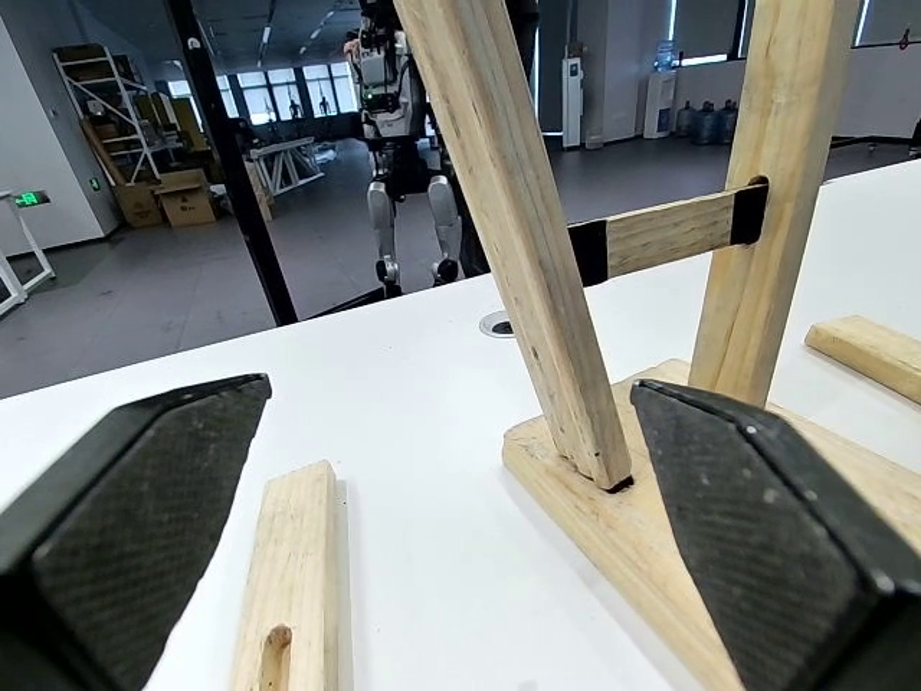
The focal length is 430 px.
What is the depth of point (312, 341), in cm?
43.1
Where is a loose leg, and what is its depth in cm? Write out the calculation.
Location: (297, 575)
Edge pixels: (248, 575), (347, 575)
Size in pixels = 347 − 248 = 99 px
Real size ≈ 4.4 cm
Depth = focal length × real size ÷ size in pixels = 430 × 4.4 ÷ 99 = 19.1 cm
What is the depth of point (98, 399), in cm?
37.6
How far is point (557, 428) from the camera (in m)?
0.213
